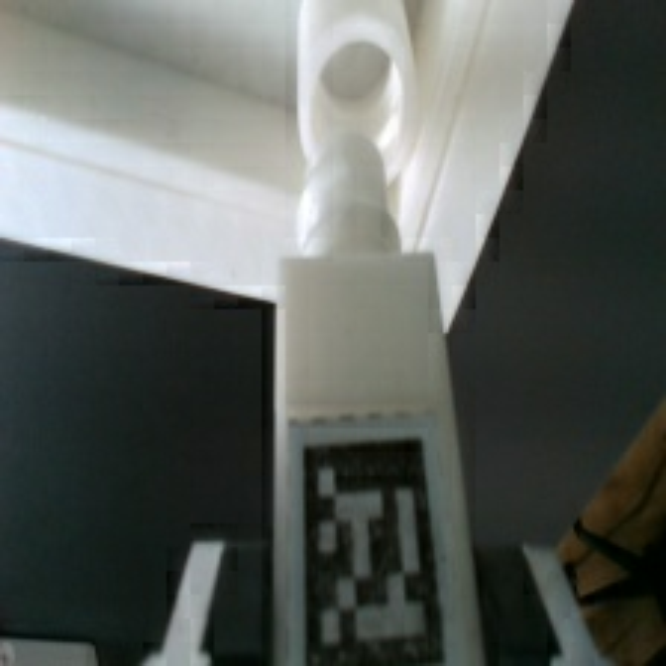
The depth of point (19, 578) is 28 centimeters.
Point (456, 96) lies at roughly 13 centimeters from the camera.
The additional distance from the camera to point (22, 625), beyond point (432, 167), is 17 centimeters.
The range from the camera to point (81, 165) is 13 centimeters.
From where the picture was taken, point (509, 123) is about 13 centimeters away.
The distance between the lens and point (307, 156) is 13 centimeters.
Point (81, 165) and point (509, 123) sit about 12 centimeters from each other.
